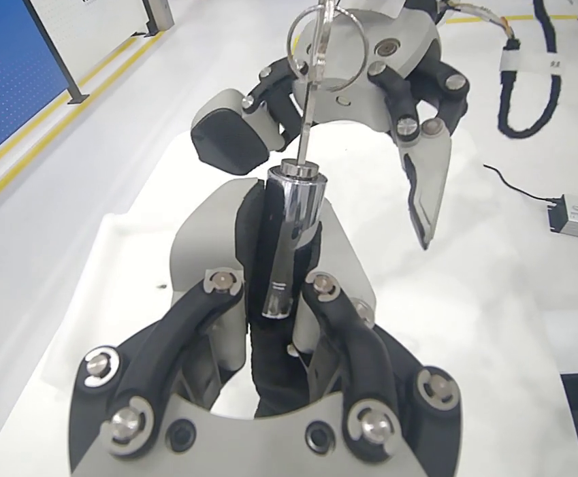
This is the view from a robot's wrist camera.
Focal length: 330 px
The distance from the camera to the spot at (103, 317) is 42 centimeters.
In this image, the depth of the spot at (393, 236) is roughly 48 centimeters.
The depth of the spot at (102, 101) is 231 centimeters.
Behind the spot at (187, 271), at a greater camera distance, sits the spot at (178, 4), by 381 centimeters.
The vector from the spot at (102, 101) to the spot at (160, 359) has a length of 288 centimeters.
